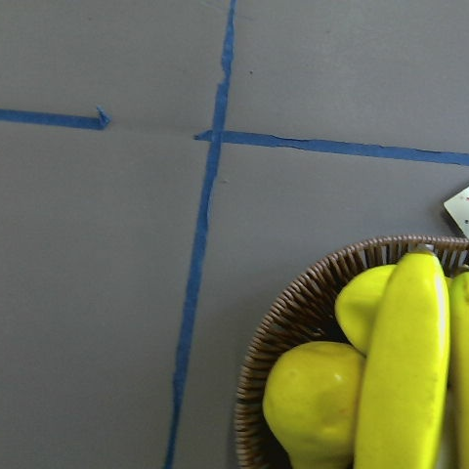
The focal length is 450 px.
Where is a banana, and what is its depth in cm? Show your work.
Location: (405, 378)
Edge pixels: (368, 357), (446, 365)
Size in the image = sqrt((446 - 368)^2 + (365 - 357)^2) = 78 px
Actual size ≈ 3.9 cm
Depth = focal length * actual size / size in the image = 450 * 3.9 / 78 = 22.5 cm
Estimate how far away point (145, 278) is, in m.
0.342
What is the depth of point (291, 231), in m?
0.349
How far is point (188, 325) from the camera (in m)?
0.335
